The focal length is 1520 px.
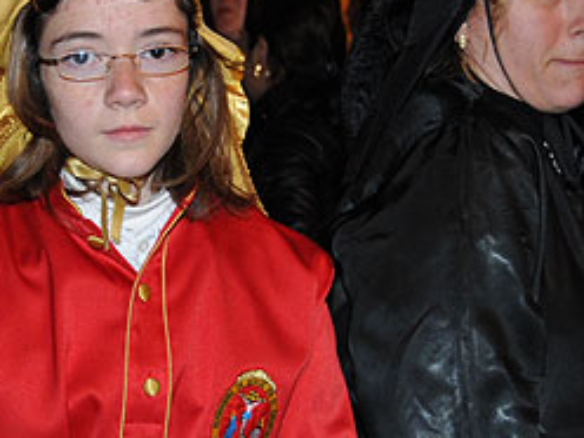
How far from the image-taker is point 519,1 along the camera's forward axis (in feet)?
8.60

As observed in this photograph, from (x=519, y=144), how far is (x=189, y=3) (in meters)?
0.57

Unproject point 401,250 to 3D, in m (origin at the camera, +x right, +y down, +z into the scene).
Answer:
(0.17, 0.05, 2.39)

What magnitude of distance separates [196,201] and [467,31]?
60 cm

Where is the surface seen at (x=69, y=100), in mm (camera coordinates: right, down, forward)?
(-340, -183, 2316)

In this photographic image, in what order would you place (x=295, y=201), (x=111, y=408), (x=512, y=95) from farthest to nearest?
(x=295, y=201), (x=512, y=95), (x=111, y=408)

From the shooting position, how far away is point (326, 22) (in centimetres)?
506

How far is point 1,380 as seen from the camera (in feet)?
7.22

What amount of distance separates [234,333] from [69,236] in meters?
0.30

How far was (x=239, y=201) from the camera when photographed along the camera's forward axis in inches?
97.1

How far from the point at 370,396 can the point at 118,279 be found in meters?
0.43

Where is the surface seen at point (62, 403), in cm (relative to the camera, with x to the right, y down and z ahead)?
(-34, 27, 224)

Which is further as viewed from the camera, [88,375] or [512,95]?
[512,95]

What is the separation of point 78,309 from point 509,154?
72 centimetres

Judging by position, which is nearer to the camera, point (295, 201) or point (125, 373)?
point (125, 373)

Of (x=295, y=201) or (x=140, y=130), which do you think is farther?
(x=295, y=201)

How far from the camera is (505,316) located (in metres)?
2.34

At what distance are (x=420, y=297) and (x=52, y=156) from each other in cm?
63

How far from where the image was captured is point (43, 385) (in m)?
2.23

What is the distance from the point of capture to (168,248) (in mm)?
2390

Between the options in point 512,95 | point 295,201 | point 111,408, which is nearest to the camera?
point 111,408

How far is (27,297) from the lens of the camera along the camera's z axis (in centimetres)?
227

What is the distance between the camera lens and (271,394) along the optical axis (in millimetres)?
2306
